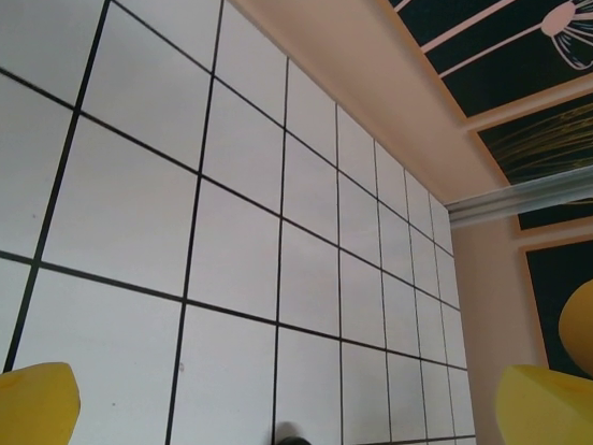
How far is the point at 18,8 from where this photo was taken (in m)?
0.245

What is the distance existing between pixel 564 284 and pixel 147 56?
0.752 m

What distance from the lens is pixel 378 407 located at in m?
0.463

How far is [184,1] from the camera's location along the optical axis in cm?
36.4

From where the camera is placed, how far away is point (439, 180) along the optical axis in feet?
2.593

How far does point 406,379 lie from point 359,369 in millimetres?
115

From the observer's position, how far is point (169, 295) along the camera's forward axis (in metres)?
0.283

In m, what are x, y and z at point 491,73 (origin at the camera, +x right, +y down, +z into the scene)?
(0.249, -0.190, 0.553)

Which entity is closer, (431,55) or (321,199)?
(321,199)

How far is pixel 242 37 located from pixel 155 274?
0.264m

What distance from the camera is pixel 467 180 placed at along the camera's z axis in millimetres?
796

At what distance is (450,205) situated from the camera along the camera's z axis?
34.72 inches

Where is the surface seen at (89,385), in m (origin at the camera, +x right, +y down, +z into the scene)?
(-0.114, 0.090, 0.227)

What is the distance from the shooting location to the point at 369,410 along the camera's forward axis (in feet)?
1.465

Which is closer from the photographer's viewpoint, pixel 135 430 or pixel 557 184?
pixel 135 430

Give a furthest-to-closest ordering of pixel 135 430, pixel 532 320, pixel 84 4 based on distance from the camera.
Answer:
pixel 532 320 → pixel 84 4 → pixel 135 430

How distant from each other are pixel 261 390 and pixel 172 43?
286mm

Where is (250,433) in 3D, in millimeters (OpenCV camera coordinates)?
(-34, 157, 311)

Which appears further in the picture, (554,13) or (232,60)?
(554,13)

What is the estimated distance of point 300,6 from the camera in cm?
45.8

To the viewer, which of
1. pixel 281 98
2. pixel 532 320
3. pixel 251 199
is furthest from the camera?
pixel 532 320

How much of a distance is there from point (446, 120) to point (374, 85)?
141 millimetres

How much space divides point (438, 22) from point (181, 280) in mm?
402
